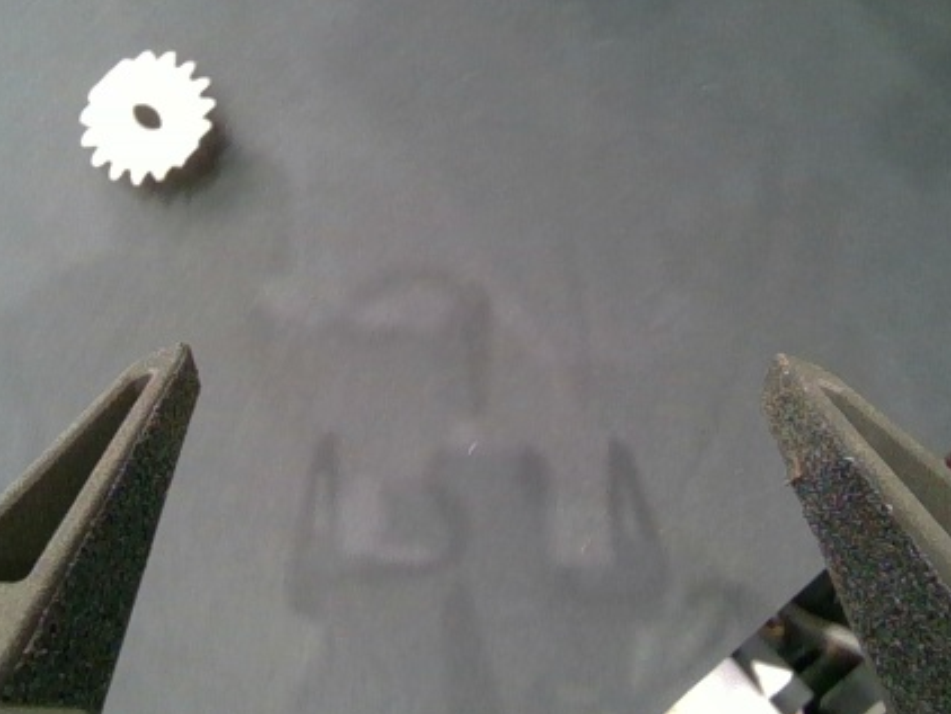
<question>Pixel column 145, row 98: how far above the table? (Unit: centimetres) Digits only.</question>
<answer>2.5</answer>
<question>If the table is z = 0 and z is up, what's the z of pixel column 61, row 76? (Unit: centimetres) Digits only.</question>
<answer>0.0</answer>
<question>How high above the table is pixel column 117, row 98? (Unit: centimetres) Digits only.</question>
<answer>2.5</answer>
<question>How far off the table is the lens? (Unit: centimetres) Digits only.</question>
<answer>26.7</answer>
